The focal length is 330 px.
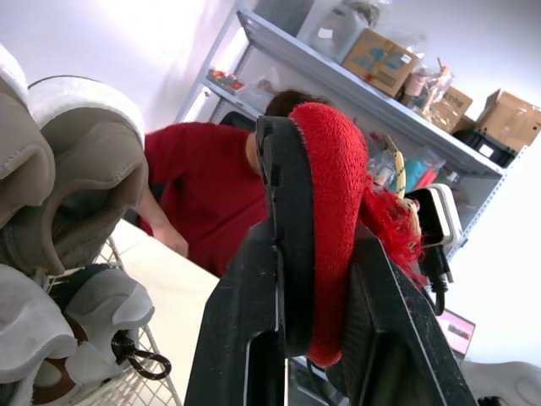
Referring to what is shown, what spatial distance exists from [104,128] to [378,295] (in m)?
0.195

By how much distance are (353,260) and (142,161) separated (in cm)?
17.5

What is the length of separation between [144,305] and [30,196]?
0.112 m

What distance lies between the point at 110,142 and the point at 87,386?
0.155m

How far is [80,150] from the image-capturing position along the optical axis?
0.182 m

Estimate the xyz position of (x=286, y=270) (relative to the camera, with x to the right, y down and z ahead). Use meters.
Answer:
(0.003, 0.015, 0.074)

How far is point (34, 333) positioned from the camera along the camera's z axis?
0.144m

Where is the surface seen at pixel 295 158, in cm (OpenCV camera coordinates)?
(0.5, -1.0, 7.9)

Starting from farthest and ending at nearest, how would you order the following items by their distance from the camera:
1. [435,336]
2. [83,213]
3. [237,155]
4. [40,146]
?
[237,155] → [83,213] → [40,146] → [435,336]

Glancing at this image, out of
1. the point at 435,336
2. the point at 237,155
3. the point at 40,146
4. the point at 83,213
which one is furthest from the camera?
the point at 237,155

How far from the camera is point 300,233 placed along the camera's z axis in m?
0.075

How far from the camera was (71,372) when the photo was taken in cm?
20.2

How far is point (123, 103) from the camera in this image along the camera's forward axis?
0.751ft

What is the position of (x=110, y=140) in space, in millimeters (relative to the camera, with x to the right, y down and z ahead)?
(-98, -36, 198)

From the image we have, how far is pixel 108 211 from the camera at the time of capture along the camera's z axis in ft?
0.696

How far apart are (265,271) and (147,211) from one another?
0.893 m

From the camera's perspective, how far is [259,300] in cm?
6.2

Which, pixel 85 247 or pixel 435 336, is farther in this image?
pixel 85 247

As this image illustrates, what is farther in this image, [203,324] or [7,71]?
[7,71]

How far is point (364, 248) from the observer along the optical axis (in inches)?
3.02

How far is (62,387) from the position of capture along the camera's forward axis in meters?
0.212

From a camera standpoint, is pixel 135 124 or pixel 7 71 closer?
pixel 7 71

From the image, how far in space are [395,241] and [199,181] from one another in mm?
841
